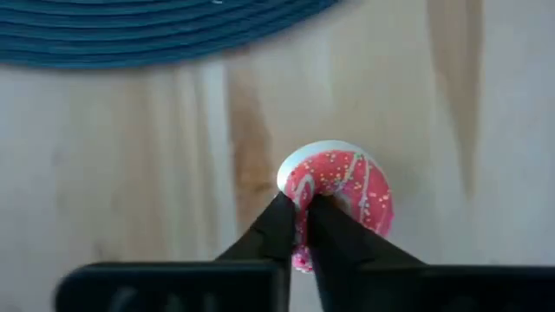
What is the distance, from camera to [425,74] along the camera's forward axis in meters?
0.15

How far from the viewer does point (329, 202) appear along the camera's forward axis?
0.313 feet

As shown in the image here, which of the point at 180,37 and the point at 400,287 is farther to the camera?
the point at 180,37

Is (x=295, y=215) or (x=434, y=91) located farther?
(x=434, y=91)

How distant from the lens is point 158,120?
12.6 centimetres

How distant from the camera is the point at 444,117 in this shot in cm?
15.7

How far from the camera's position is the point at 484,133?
0.16 m

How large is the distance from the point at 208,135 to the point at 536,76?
7.71 inches

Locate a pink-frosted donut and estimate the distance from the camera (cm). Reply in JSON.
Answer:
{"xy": [351, 185], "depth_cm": 10.3}

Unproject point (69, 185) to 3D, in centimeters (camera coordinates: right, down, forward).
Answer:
(-8.9, 1.1, 11.8)

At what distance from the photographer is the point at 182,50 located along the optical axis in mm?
127

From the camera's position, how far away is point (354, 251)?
0.208ft

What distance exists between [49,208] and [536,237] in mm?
256

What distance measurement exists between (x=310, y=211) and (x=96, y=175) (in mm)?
94

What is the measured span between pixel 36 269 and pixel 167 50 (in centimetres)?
10.8

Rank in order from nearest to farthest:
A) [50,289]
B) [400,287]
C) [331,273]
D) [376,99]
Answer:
[400,287]
[331,273]
[50,289]
[376,99]

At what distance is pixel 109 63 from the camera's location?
120 mm

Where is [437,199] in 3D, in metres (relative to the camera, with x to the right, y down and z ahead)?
(0.087, 0.023, 0.154)
